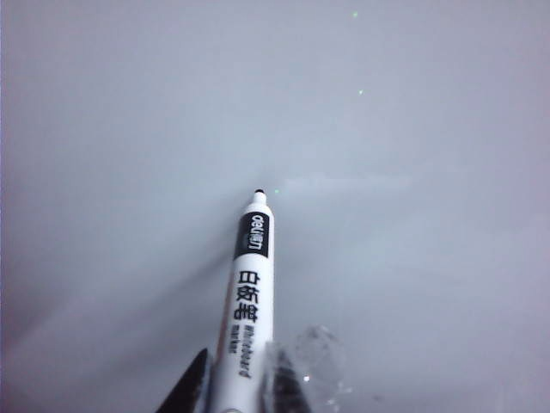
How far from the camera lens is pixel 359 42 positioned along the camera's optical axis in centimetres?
16.6

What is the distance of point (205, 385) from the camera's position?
83 millimetres

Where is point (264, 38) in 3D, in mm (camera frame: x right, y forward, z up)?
(-7, 169, 72)

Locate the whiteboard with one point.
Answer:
[412, 129]

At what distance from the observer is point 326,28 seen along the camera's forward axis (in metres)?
0.165

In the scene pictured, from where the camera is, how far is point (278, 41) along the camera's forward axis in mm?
168

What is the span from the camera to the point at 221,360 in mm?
90

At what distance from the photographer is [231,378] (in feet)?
0.278

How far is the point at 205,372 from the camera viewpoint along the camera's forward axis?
0.085 meters

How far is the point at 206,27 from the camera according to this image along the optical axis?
0.581 feet

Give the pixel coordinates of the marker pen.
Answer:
(251, 293)
